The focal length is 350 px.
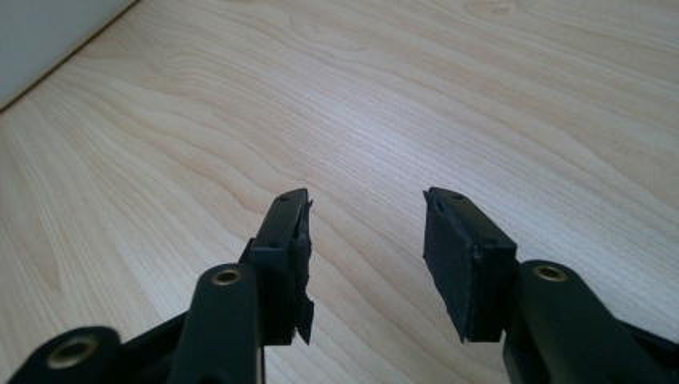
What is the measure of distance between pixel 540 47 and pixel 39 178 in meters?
0.34

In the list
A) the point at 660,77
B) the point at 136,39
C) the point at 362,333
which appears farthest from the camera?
the point at 136,39

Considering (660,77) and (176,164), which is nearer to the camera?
(660,77)

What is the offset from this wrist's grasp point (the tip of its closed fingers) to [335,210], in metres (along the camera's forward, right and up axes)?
(0.069, -0.011, -0.003)

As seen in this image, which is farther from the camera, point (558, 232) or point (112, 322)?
point (112, 322)

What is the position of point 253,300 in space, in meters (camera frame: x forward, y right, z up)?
(0.062, -0.015, -0.019)

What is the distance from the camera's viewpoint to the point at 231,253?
18.4 cm

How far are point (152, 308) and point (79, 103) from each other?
0.20 m

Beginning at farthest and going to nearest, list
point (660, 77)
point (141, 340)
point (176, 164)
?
point (176, 164) > point (660, 77) > point (141, 340)

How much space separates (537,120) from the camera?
177mm

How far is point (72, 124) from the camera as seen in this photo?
0.27m

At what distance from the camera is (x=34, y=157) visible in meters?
0.26

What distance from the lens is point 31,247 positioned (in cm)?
22.2

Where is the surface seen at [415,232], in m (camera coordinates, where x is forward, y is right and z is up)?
(0.166, 0.037, -0.020)

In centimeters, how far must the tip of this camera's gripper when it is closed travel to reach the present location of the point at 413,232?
6.2

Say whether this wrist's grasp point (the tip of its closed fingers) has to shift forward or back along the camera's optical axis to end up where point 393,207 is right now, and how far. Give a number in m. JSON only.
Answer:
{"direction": "forward", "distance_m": 0.062}

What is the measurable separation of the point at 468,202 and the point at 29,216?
0.28 meters

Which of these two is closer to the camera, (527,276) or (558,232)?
(527,276)

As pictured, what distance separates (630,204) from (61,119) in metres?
0.38

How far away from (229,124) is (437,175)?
137 millimetres

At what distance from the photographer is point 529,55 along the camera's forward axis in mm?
195

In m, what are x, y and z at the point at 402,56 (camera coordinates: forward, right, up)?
(0.218, 0.040, 0.085)

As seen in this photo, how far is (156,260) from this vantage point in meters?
0.19

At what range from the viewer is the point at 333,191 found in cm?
18.7

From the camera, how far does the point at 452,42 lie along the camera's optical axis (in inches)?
8.38

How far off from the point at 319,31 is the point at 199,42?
0.10 metres

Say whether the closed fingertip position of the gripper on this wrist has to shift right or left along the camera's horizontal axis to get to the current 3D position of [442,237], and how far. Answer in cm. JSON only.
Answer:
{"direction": "right", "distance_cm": 1.7}
